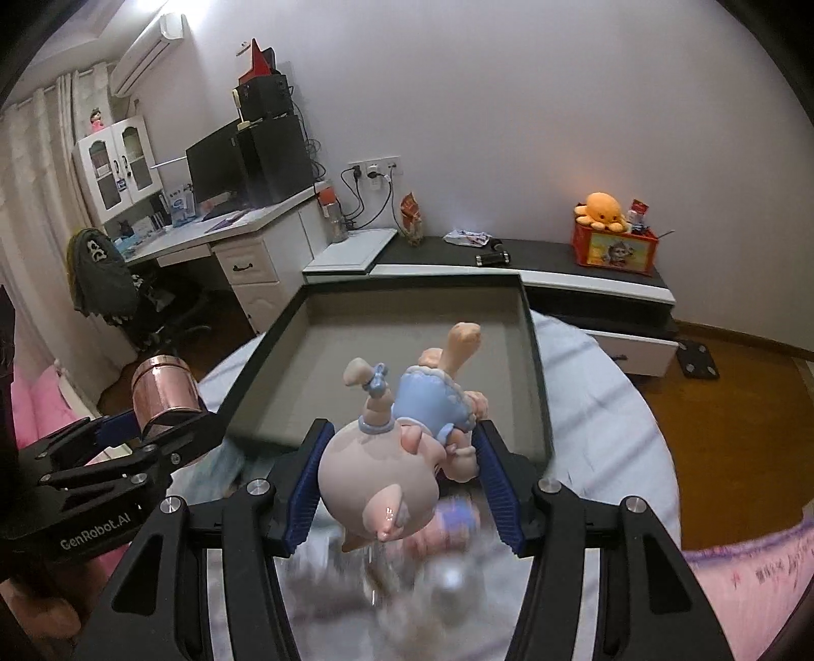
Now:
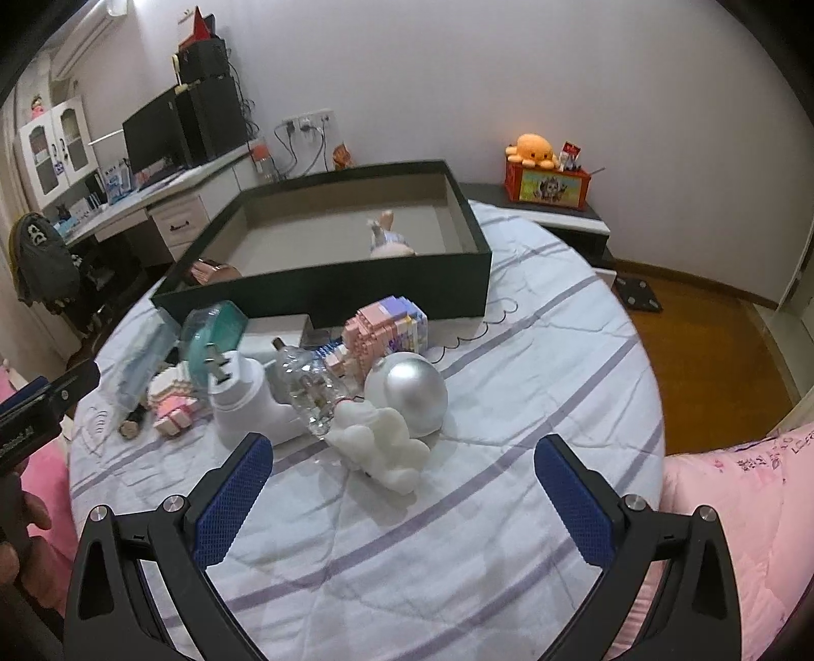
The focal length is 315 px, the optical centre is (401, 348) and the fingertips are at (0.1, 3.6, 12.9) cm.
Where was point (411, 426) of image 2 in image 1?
[447, 620]
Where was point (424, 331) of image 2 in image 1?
[476, 528]
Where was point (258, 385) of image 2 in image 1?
[323, 568]
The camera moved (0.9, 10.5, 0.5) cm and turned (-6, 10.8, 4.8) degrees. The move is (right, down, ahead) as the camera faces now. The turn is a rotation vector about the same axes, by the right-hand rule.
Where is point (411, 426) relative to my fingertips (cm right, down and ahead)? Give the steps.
Match in image 1: (447, 620)
Lens distortion: too large to triangulate
Estimated depth ≈ 14.4 cm
Right of the camera = (x - centre x) * depth / focal length = (411 - 401) * 14.4 / 315 = 0.5 cm
Down from the camera = (y - centre y) * depth / focal length = (426 - 348) * 14.4 / 315 = 3.6 cm
From the fingertips = (right, down, depth) - fingertips = (0.5, 3.6, 14.4) - (0.1, 3.6, 12.9) = (0.4, 0.0, 1.5) cm
Between the fingers? maybe
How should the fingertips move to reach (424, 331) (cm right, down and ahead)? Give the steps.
Match in image 1: (476, 528)
Lens distortion: too large to triangulate
Estimated depth ≈ 18.9 cm
Right of the camera = (x - centre x) * depth / focal length = (424 - 401) * 18.9 / 315 = 1.4 cm
Down from the camera = (y - centre y) * depth / focal length = (331 - 348) * 18.9 / 315 = -1.0 cm
From the fingertips = (right, down, depth) - fingertips = (1.4, -1.0, 18.9) - (0.1, 3.6, 12.9) = (1.3, -4.6, 6.0) cm
Between the fingers? no
